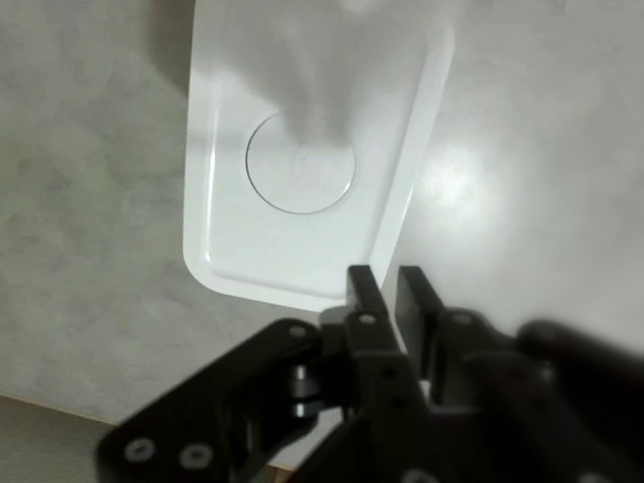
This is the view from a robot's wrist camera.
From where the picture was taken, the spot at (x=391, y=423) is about 83 millimeters away.
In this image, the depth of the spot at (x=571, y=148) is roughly 378 millimeters.
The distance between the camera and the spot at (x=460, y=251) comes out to 428 millimeters.
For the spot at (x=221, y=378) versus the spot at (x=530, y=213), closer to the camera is the spot at (x=221, y=378).
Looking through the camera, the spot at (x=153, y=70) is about 371 millimeters away.
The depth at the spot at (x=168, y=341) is 507 millimeters.
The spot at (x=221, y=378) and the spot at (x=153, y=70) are 332 millimeters apart.
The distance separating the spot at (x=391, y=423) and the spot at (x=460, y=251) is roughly 362 millimeters.
